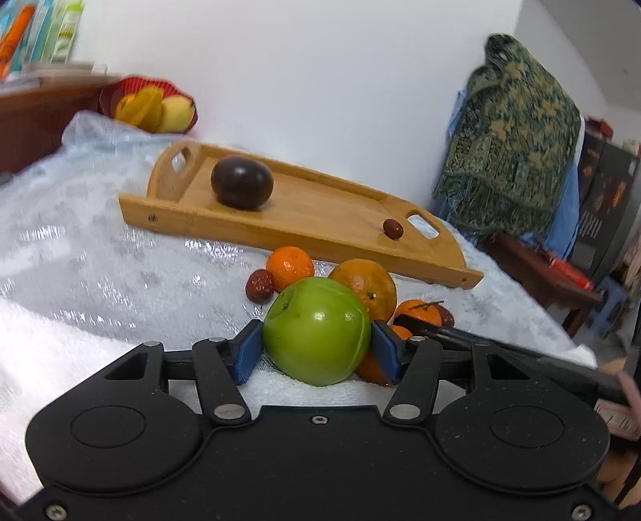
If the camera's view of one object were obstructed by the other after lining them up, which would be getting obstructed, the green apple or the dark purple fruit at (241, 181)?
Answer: the dark purple fruit
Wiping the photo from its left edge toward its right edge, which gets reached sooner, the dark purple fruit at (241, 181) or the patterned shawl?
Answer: the dark purple fruit
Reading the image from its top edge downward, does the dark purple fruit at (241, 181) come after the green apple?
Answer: no
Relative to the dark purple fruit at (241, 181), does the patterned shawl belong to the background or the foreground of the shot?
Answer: the background
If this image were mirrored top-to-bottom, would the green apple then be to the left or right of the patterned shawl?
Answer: left
